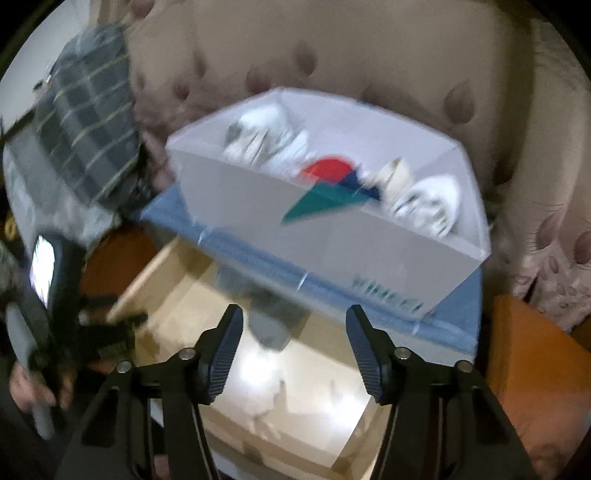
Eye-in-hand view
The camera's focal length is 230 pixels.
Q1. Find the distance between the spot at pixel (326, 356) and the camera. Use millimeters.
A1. 324

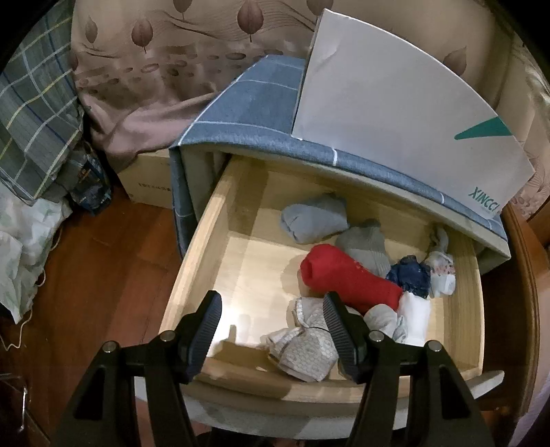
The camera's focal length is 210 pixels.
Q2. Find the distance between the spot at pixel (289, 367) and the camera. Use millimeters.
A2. 161

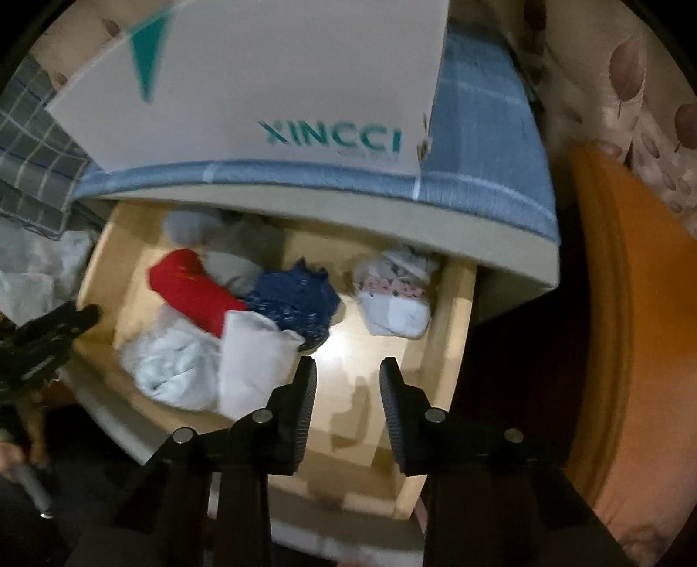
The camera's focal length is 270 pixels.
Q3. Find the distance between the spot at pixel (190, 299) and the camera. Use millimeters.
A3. 215

